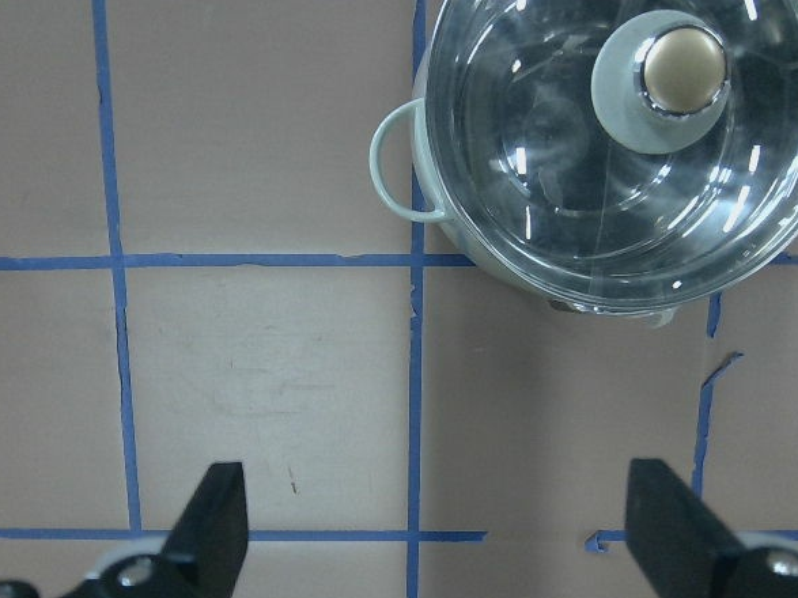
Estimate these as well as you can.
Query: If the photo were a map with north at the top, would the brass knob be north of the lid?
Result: yes
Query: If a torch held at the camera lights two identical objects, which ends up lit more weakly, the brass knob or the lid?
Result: the lid
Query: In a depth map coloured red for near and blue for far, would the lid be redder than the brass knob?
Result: no
